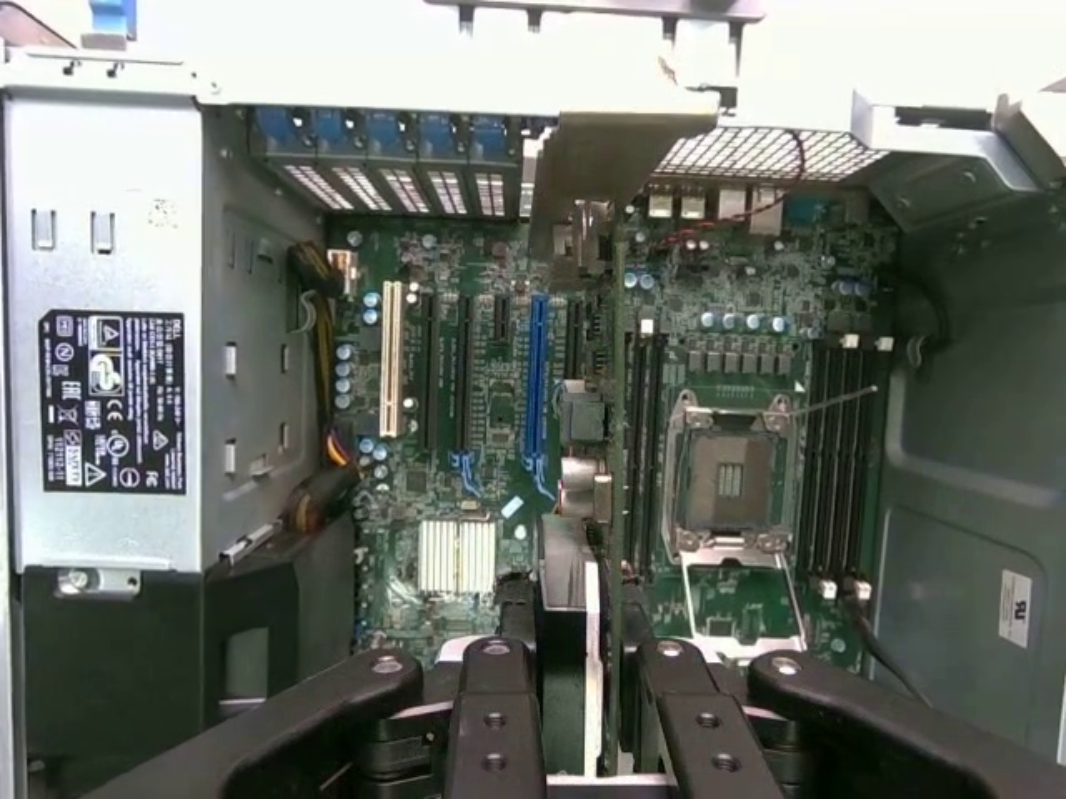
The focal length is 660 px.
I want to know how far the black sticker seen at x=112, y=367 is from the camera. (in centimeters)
Approximately 22.8 cm.
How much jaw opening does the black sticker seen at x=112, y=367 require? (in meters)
Approximately 0.049 m.
